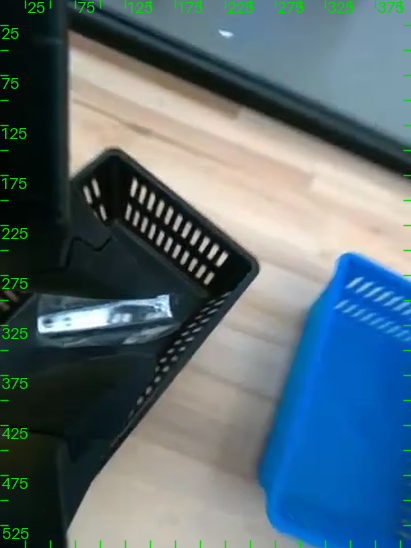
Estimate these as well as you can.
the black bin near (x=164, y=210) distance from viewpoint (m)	0.223
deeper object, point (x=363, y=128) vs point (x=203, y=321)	point (x=363, y=128)
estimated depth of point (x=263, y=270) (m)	0.268
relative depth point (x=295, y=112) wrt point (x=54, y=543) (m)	0.279
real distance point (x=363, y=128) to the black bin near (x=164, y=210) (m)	0.202
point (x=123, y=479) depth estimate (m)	0.201
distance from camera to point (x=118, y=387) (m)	0.077
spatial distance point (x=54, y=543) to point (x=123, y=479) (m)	0.192
